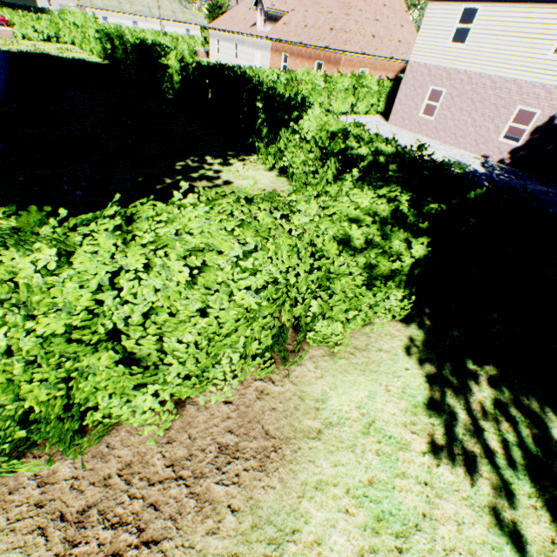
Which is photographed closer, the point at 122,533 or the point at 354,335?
the point at 122,533

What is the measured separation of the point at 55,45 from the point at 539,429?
4685 centimetres

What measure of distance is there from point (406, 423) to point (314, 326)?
69.6 inches

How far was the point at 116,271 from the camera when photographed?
3.29m

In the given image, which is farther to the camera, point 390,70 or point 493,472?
point 390,70

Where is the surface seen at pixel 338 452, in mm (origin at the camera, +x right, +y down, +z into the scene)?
(721, 2111, 3369)

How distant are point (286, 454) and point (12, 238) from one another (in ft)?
11.3

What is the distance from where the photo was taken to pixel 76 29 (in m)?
27.8

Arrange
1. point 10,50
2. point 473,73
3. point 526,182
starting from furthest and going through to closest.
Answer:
1. point 10,50
2. point 473,73
3. point 526,182

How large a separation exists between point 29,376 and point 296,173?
776 centimetres

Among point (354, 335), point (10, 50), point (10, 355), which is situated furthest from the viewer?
point (10, 50)

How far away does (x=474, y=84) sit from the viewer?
14969 millimetres

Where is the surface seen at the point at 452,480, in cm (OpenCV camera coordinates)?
(205, 239, 329)

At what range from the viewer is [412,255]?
3.66 meters

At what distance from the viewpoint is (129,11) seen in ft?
167

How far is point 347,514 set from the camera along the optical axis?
9.63ft

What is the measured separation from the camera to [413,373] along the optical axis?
14.3ft

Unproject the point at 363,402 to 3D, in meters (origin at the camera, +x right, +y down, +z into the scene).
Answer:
(1.19, 1.73, 3.89)

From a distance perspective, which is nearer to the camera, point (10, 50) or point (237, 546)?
point (237, 546)

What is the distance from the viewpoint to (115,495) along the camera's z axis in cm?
282

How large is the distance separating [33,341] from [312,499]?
3020mm

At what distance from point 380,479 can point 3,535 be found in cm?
373

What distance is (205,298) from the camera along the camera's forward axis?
257 centimetres
